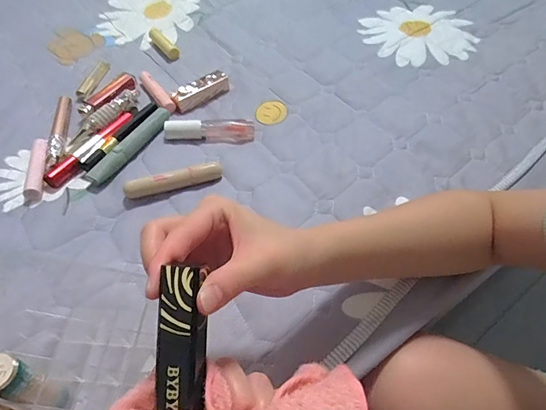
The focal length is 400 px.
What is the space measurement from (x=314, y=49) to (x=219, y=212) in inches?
17.59

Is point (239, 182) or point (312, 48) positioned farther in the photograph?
point (312, 48)

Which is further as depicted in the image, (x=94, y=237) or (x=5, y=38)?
(x=5, y=38)

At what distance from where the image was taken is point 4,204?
16.39 inches

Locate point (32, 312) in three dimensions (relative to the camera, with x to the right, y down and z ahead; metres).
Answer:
(-0.204, 0.091, 0.341)

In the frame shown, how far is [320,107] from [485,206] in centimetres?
24.7

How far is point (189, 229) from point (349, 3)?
2.044ft

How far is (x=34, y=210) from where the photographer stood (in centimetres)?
41.1

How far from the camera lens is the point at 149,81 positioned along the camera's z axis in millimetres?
536

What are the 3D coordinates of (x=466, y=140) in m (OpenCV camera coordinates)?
(0.227, -0.075, 0.472)

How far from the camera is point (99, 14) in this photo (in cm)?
66.6

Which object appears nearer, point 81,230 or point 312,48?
point 81,230

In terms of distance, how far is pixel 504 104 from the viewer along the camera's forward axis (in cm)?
52.0

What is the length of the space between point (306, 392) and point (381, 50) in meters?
0.535

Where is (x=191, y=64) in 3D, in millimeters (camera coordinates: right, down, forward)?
(-120, -206, 588)

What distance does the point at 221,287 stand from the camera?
0.200 m

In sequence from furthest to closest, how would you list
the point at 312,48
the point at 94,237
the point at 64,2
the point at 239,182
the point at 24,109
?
1. the point at 64,2
2. the point at 312,48
3. the point at 24,109
4. the point at 239,182
5. the point at 94,237

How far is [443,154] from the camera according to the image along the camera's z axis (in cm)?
46.3

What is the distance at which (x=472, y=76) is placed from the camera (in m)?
0.557

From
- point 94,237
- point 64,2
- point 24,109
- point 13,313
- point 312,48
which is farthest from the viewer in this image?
point 64,2

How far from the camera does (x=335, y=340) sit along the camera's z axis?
1.109ft

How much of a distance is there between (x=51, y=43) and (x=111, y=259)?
0.406 meters

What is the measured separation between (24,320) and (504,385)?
42.0 cm
